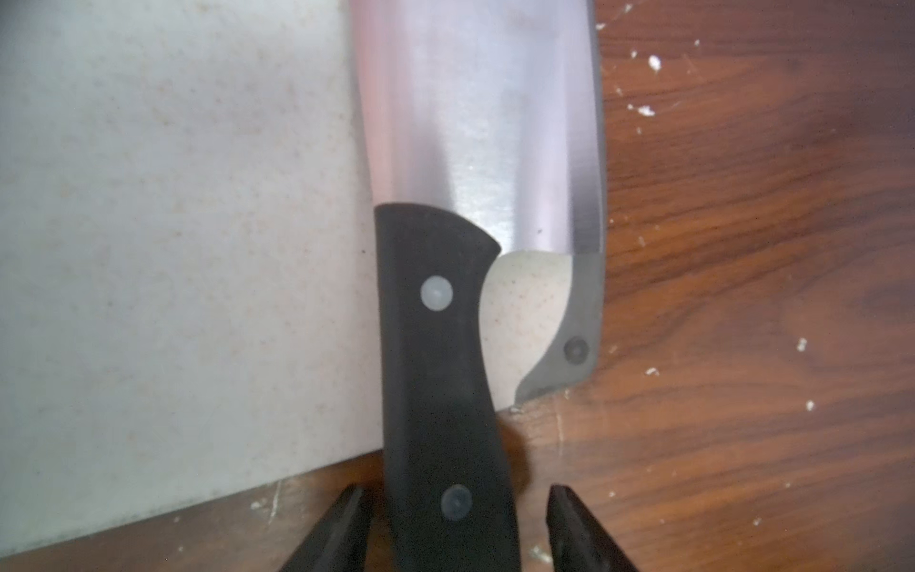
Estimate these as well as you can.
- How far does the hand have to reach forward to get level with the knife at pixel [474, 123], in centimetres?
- 3.8 centimetres.
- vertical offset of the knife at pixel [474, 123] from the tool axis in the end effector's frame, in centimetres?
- Up by 9.0 centimetres.
